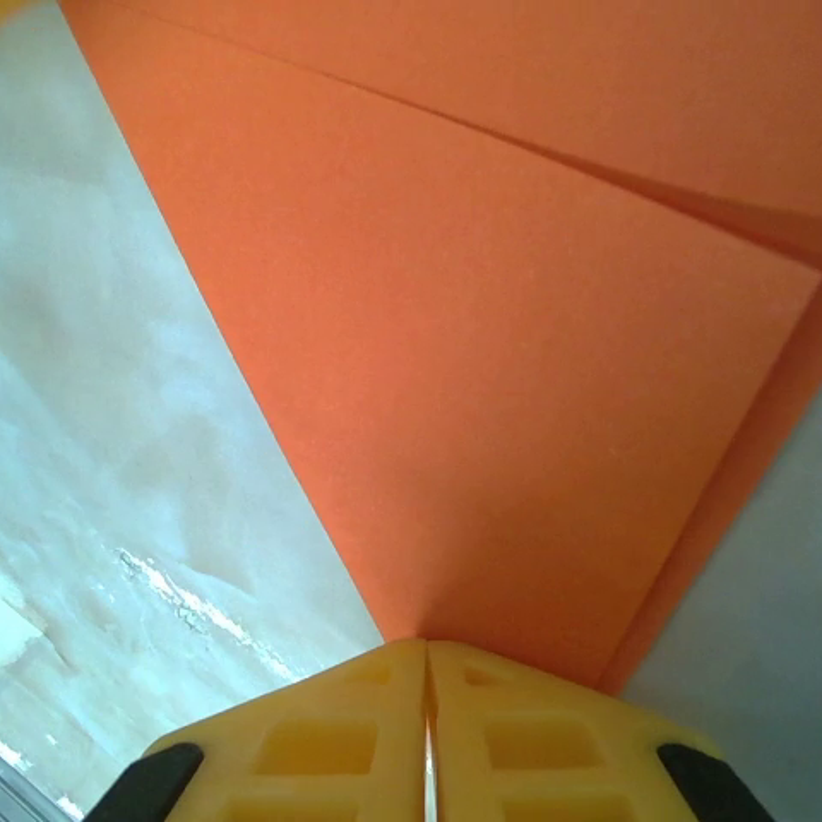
Q1. How far is the paper at <535, 345> from me, looking through this camera?
A1. 6.6 cm

Q2. Which way, and how far, should the hand shift sideways to be centered on the paper at <535, 345>?
A2. Right by 0.9 cm

Q3. In the gripper frame, where vertically is the paper at <535, 345> compared with the gripper's line of pointing?
A3. Up by 5.0 cm

